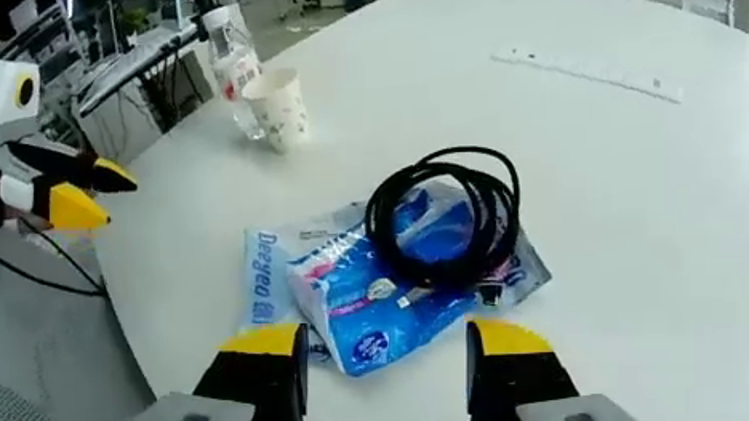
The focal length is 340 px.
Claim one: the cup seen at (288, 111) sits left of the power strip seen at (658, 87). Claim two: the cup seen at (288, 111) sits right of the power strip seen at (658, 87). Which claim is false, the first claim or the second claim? the second claim
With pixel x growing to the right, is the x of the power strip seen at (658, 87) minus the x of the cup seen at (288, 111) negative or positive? positive
